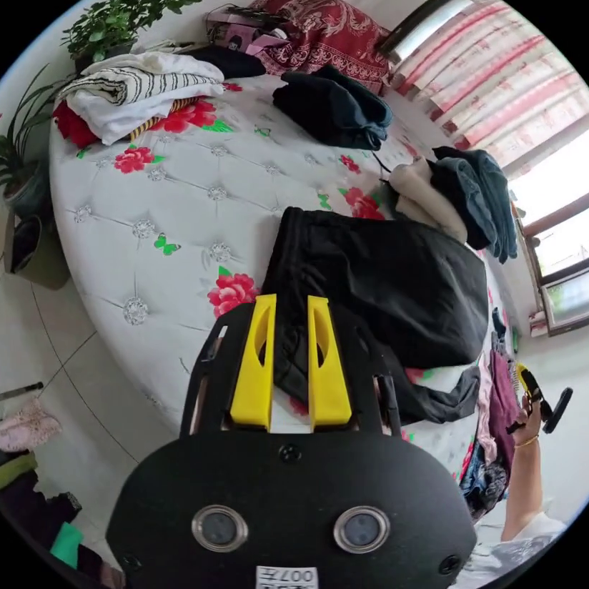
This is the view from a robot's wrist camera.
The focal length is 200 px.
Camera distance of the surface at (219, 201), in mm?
That's 314 millimeters.
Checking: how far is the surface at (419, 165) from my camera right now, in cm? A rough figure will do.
The surface at (419, 165) sits about 45 centimeters away.
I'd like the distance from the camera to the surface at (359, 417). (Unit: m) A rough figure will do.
Estimated at 0.06 meters.
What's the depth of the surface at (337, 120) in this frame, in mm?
It's roughly 409 millimeters from the lens.
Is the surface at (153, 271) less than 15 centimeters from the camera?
No
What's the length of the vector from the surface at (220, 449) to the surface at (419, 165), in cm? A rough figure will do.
Best guess: 70 centimeters.
